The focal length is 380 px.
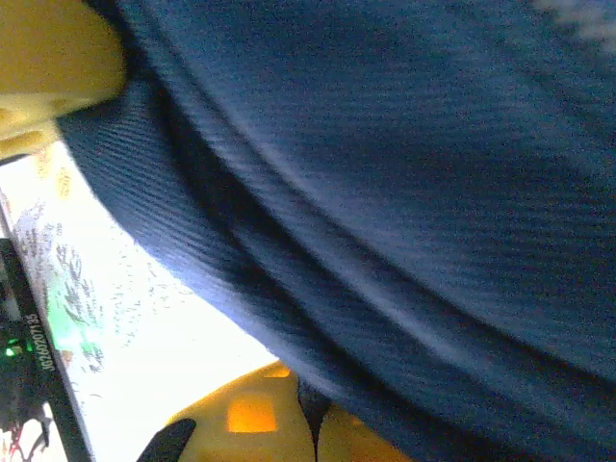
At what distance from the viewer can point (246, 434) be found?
0.060 meters

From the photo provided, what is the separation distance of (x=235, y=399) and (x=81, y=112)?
74mm

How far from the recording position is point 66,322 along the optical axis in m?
0.230

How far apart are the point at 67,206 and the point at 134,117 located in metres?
0.191

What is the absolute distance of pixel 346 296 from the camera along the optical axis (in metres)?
0.065

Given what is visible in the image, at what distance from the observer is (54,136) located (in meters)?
0.094

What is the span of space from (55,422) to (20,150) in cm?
19.5

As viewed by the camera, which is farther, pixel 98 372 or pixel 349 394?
pixel 98 372

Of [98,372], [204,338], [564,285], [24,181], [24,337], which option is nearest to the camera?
[564,285]

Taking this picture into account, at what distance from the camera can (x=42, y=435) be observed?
22.3 cm

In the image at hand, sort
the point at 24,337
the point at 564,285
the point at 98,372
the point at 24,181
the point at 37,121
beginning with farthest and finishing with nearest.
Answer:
the point at 24,181 → the point at 24,337 → the point at 98,372 → the point at 37,121 → the point at 564,285

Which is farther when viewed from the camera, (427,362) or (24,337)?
(24,337)

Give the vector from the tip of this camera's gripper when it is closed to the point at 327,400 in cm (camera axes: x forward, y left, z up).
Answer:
(-2.6, -0.2, 0.5)

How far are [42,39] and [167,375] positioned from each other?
0.147 metres

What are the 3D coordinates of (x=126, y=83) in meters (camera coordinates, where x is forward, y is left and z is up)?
(0.084, 0.042, 0.033)

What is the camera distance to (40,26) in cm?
7.0

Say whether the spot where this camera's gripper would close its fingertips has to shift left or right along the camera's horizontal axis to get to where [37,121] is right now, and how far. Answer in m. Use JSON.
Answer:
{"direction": "left", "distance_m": 0.059}

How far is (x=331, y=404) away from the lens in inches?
2.65

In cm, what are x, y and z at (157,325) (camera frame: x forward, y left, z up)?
(17.9, 7.4, -4.6)

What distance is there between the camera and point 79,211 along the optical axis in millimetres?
226

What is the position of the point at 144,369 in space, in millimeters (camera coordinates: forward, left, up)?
(184, 82, -68)

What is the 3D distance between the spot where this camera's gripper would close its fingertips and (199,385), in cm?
8.9

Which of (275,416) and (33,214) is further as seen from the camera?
(33,214)

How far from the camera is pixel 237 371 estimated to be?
5.88 inches

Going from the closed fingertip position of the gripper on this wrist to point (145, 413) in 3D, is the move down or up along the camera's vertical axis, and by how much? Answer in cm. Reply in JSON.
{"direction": "down", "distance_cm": 5.4}

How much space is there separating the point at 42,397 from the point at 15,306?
0.222ft
